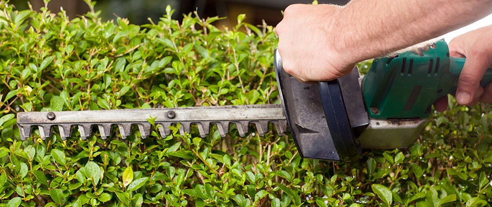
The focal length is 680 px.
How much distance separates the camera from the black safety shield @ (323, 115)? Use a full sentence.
The black safety shield @ (323, 115) appears at a camera distance of 77.0 centimetres.

